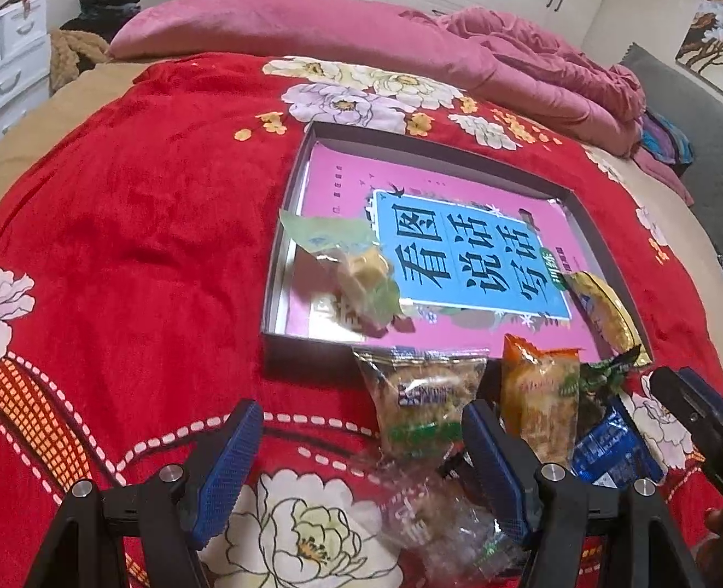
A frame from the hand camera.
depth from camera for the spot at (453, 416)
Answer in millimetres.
143
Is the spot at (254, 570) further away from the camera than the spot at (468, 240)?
No
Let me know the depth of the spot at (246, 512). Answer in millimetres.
121
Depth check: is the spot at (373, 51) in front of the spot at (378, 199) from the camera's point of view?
No
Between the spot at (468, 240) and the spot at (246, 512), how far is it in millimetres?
246
